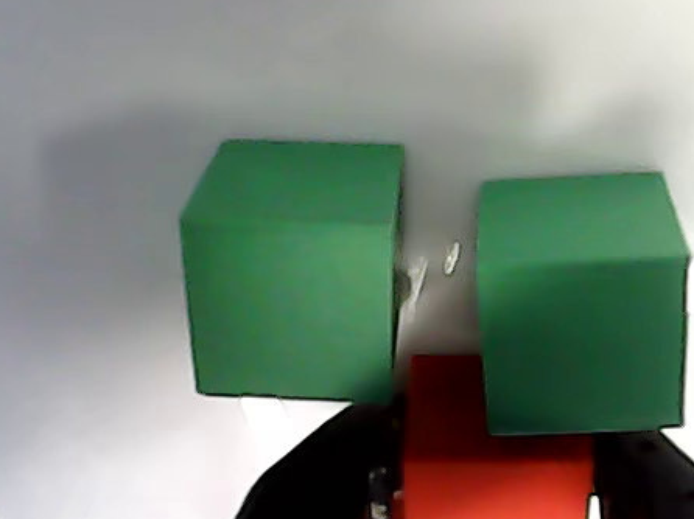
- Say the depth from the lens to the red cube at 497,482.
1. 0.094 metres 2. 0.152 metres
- 1. 0.094 metres
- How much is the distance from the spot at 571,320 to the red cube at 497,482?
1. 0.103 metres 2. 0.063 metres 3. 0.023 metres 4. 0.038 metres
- 3. 0.023 metres
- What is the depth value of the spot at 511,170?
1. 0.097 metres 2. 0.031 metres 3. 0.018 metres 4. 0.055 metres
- 1. 0.097 metres
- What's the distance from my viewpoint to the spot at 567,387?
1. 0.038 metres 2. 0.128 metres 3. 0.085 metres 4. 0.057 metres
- 3. 0.085 metres
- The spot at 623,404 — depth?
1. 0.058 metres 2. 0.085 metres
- 2. 0.085 metres
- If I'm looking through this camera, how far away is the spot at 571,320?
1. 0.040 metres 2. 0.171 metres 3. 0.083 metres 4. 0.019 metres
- 3. 0.083 metres
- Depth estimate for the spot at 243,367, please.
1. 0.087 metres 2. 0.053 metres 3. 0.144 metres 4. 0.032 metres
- 1. 0.087 metres
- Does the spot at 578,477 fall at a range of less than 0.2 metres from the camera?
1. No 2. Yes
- 2. Yes
